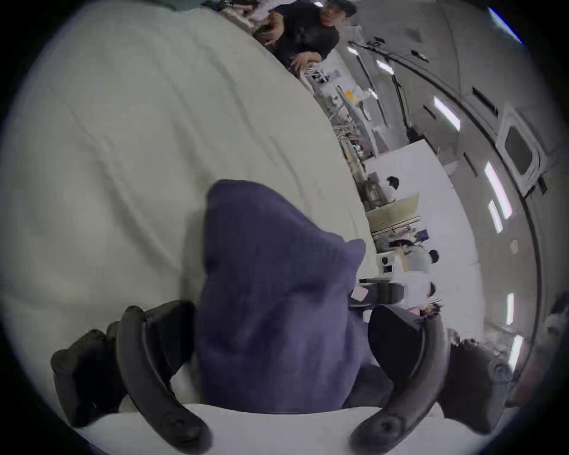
Checking: how far is the surface at (367, 175) from my camera right now? (in m) Roughly 5.23 meters.
Checking: how far is the surface at (419, 160) from my camera right now? (in m) Roughly 4.08 meters.
What distance separates the surface at (381, 216) from the camera? (in m) Roughly 3.03 meters.
Is it the case that the surface at (421, 141) is closer to the camera than the surface at (372, 140)? (yes/no) No.
How far does the camera sit from the surface at (372, 176)? (in m) Roughly 5.09 meters.
From the camera, how far is the surface at (356, 104)? (in m) Roughly 0.96 meters.
Estimate the real-world distance between the surface at (372, 140) and the surface at (419, 160). (in m) Roughly 5.20 meters.
